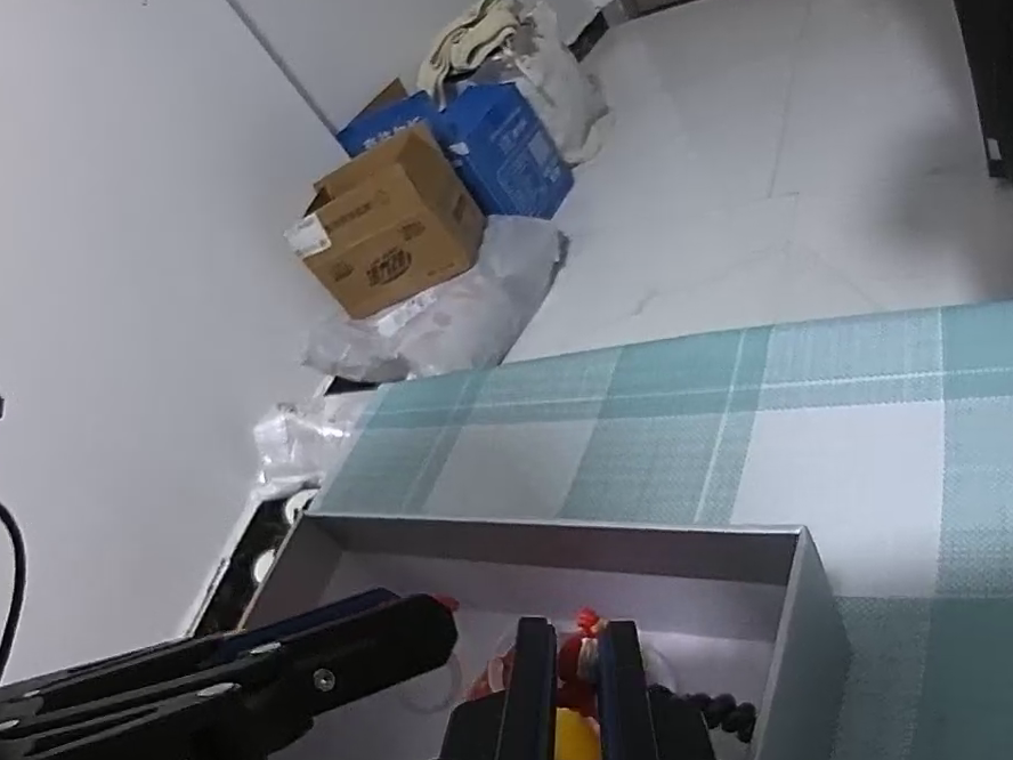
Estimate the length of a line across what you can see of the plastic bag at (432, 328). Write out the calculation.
Real size ≈ 42.7 cm
Endpoints: (351, 379), (560, 249)
Size in pixels = √((560 - 351)² + (379 - 249)²) = 246 px
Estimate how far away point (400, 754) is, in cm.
22.9
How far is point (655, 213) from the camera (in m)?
1.213
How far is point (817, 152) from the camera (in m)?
1.113
